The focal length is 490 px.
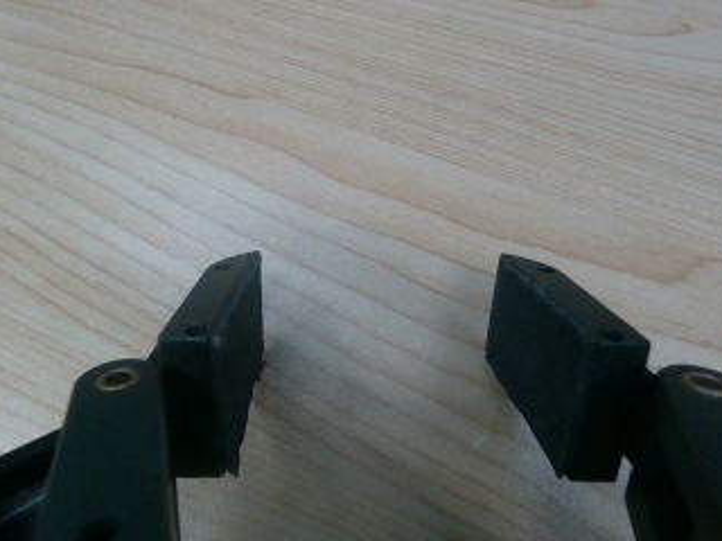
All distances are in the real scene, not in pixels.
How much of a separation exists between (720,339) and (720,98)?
0.088 metres

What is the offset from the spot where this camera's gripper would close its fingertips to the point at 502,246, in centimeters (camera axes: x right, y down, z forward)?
(3.5, -1.3, 1.6)

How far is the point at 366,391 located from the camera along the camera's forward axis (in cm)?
10.7

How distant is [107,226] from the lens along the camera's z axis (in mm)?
125

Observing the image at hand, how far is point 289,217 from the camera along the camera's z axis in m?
0.129

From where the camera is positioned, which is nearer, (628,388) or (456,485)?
(628,388)

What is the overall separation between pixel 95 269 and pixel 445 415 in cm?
9.1

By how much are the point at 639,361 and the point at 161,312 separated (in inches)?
3.78

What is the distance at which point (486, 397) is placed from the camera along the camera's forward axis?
108mm

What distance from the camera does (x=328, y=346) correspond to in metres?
0.112

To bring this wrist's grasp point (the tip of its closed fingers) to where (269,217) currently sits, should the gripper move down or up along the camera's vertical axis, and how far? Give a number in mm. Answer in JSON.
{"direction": "up", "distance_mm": 20}

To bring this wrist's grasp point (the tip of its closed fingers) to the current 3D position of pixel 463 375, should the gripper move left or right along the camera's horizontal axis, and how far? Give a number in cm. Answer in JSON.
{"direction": "right", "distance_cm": 2.1}

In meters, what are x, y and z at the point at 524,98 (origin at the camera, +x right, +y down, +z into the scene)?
(0.051, -0.054, 0.157)

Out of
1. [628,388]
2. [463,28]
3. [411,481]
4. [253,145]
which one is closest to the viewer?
[628,388]

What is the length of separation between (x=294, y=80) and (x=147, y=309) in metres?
0.088

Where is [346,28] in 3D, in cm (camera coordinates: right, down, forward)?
(-0.5, -8.5, 17.1)

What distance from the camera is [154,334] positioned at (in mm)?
111

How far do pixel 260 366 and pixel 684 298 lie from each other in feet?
0.339

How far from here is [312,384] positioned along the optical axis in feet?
0.352

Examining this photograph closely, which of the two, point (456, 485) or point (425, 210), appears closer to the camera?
point (456, 485)

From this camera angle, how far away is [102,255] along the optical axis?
4.75 inches

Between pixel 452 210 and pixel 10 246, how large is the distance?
11.6cm

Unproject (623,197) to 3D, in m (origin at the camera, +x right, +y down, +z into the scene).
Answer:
(0.072, -0.020, 0.139)

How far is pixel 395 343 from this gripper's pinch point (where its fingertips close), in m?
0.012

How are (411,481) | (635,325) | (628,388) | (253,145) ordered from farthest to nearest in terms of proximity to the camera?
(253,145) → (635,325) → (411,481) → (628,388)

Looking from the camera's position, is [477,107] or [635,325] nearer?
[635,325]

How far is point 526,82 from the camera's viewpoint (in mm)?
161
